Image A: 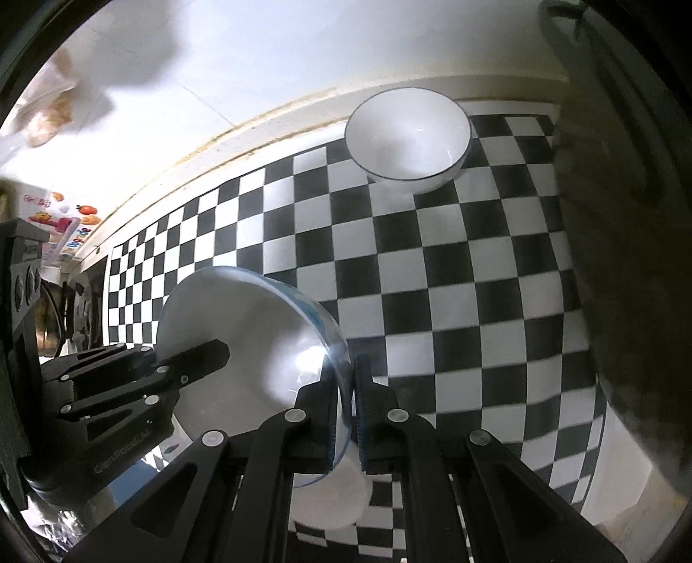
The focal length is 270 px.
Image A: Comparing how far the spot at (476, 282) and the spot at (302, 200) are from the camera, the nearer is the spot at (476, 282).
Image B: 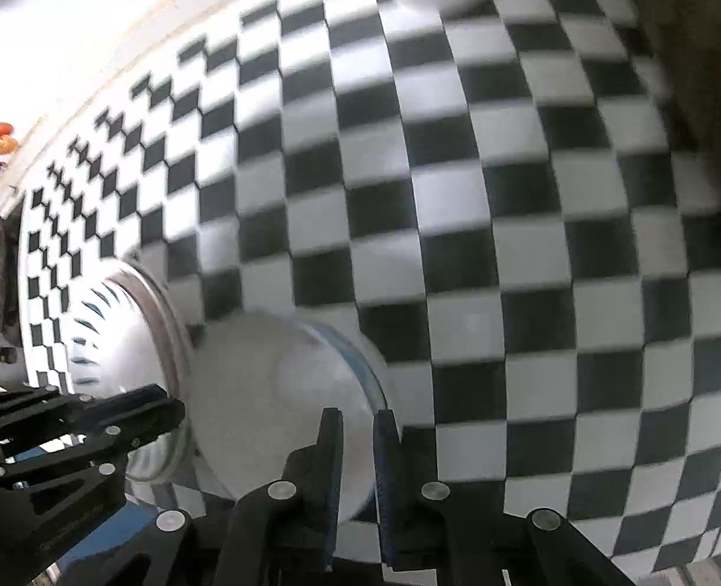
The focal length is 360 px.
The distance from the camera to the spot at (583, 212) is one hundred eighty-two millimetres.
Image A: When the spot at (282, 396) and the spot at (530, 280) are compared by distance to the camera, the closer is the spot at (282, 396).
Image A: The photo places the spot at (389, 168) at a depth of two hundred fifty-six millimetres.
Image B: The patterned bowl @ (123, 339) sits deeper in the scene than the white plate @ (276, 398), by one hundred nine millimetres.
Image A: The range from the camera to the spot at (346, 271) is two hundred sixty-nine millimetres.
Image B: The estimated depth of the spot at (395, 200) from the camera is two hundred twenty-three millimetres.
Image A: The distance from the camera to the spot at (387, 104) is two hundred nineteen millimetres.
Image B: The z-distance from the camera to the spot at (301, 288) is two hundred forty-six millimetres.
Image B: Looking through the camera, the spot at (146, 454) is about two hundred sixty millimetres away.
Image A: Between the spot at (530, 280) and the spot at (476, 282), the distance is fifty-six millimetres.
